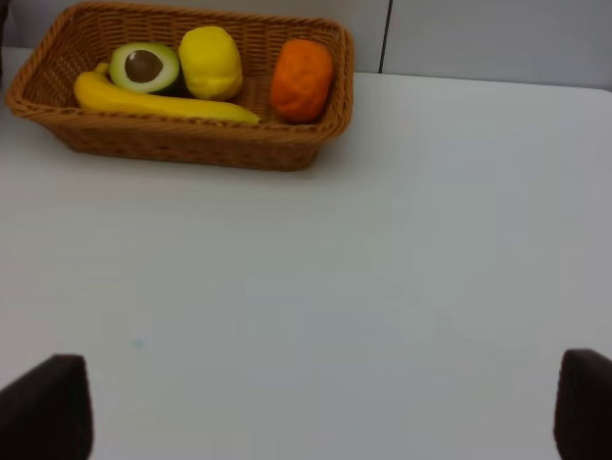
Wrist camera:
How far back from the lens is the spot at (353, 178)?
The camera is 55.9 centimeters from the spot at (353, 178).
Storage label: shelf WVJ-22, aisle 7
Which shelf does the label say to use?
The label says to use shelf WVJ-22.
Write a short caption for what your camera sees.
A basket of produce sits at the back of a mostly empty white table.
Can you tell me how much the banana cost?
No, I can't tell the banana's price from this view.
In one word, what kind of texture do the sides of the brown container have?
Woven
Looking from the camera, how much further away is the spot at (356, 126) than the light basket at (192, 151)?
The spot at (356, 126) is 8.1 centimeters farther back.
